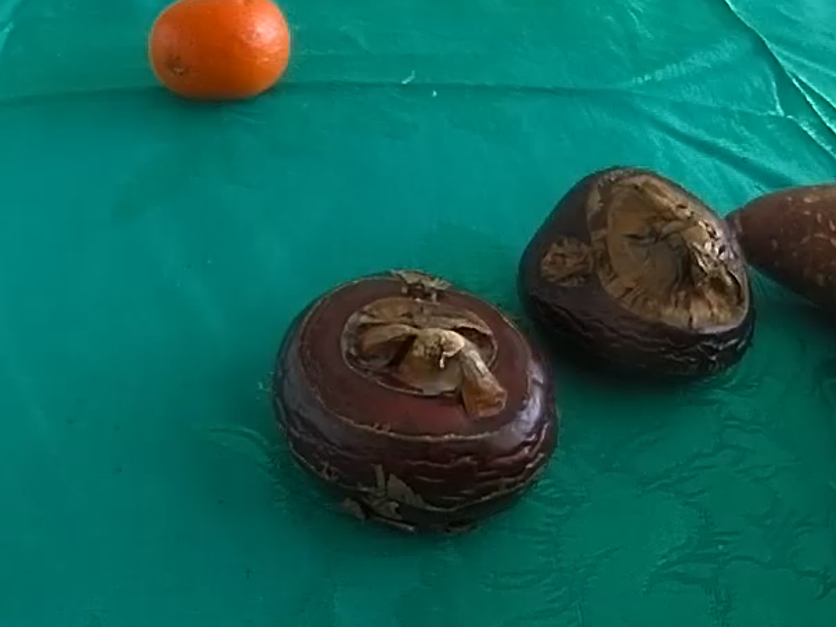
- Which side edge of the image does the small orange mandarin at 219,42 manage to be nearer to than the dried tan cap at 414,404, left or right?
(A) left
(B) right
- A
- After img = np.fliplr(img), which side of the dried tan cap at 414,404 is the small orange mandarin at 219,42 on, left or right?
(A) right
(B) left
- A
- If this photo were rotated 180 degrees, which would then sit nearer the bottom edge, the small orange mandarin at 219,42 or the dried tan cap at 414,404?
(A) the small orange mandarin
(B) the dried tan cap
- A
